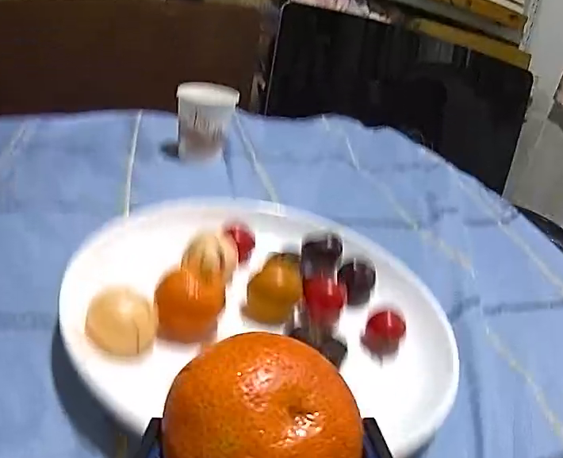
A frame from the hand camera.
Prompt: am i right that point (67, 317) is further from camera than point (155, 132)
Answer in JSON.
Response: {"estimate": false}

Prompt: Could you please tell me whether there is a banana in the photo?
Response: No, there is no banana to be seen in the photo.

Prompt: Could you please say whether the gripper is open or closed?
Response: The gripper appears to be partly open, with its dark tips on either side of an orange fruit.

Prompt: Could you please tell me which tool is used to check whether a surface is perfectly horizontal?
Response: A spirit level.

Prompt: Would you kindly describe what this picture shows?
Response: The picture shows an orange citrus fruit close to the camera in front of a white plate of small, colorful round fruits, with a paper-like cup behind it on a blue cloth with pale lines.

